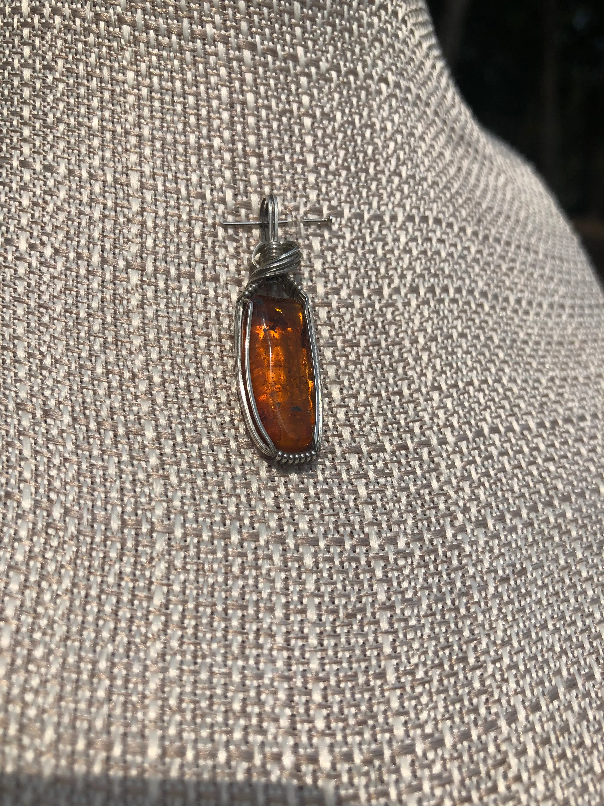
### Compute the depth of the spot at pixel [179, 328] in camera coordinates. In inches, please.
5.7 in

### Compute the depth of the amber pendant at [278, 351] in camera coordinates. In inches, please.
5.6 in

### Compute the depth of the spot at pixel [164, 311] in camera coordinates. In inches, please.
5.7 in

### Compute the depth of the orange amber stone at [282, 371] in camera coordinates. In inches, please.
5.5 in

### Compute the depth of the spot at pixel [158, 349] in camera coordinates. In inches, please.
5.6 in

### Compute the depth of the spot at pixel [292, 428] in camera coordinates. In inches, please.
5.4 in

